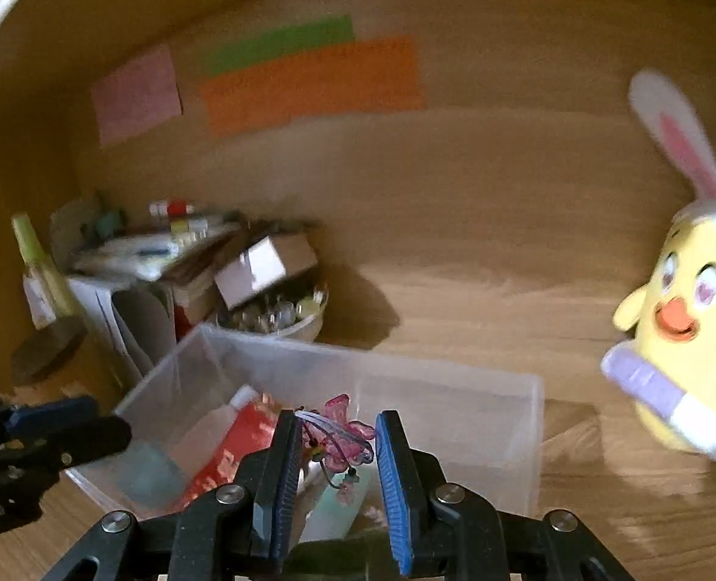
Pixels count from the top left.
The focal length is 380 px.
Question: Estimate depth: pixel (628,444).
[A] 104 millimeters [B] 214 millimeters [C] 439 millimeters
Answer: B

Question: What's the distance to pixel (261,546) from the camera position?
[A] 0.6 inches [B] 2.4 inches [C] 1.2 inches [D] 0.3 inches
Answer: B

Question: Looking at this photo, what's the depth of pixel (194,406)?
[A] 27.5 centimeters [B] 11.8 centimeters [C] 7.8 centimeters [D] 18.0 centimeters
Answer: A

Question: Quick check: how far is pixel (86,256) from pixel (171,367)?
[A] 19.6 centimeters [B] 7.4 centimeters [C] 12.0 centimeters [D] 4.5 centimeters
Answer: A

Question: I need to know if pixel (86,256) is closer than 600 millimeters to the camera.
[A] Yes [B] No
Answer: A

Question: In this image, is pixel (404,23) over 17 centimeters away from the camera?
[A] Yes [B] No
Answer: A

